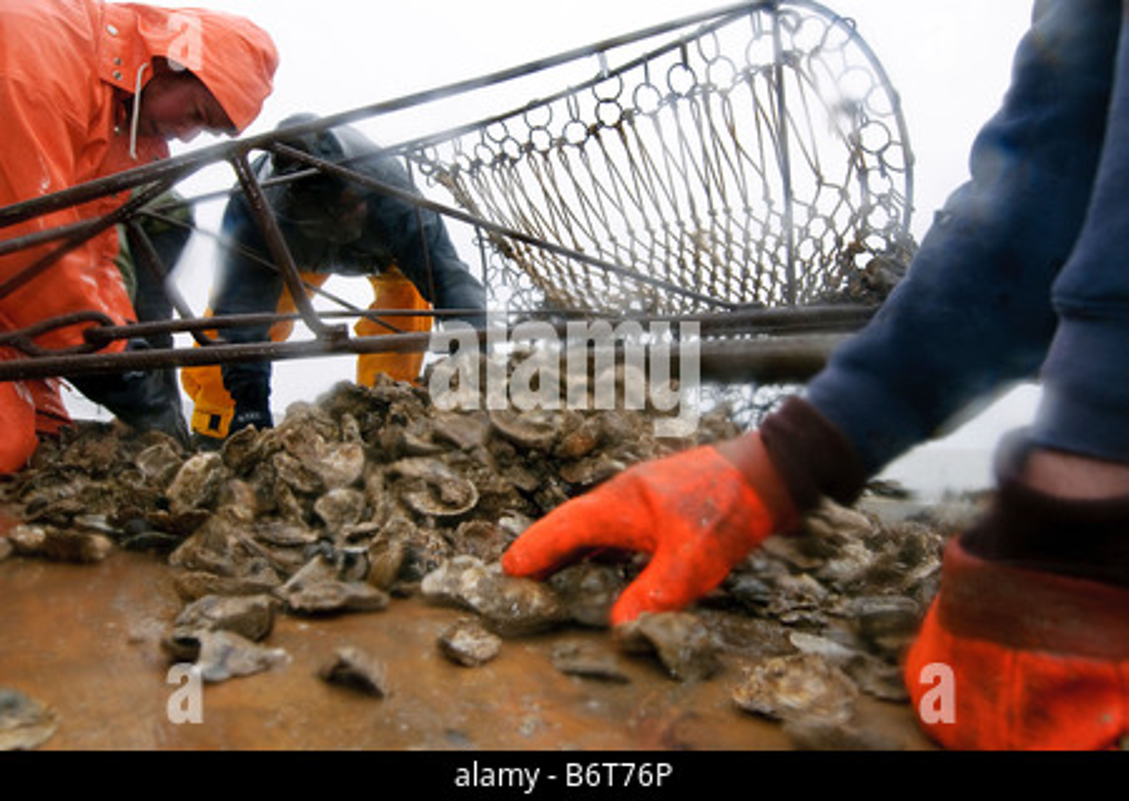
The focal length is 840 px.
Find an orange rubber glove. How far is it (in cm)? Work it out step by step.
Location: (666, 523)
Opposite edges: (505, 568), (786, 490)
Apparent size = √((786 - 505)² + (568 - 490)²) = 292 px
True size ≈ 20.5 cm
Distance = focal length · true size / apparent size = 840 · 20.5 / 292 = 59.0 cm
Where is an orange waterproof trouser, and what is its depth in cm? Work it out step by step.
Location: (367, 365)
Opposite edges: (194, 403), (427, 305)
Apparent size = √((427 - 194)² + (403 - 305)²) = 253 px
True size ≈ 52.6 cm
Distance = focal length · true size / apparent size = 840 · 52.6 / 253 = 174.6 cm
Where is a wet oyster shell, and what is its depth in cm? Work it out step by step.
Location: (495, 596)
Opposite edges: (425, 576), (565, 618)
Apparent size = √((565 - 425)² + (618 - 576)²) = 146 px
True size ≈ 10.7 cm
Distance = focal length · true size / apparent size = 840 · 10.7 / 146 = 61.6 cm
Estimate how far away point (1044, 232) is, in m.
0.576
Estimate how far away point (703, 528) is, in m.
0.583
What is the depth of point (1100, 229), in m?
0.472
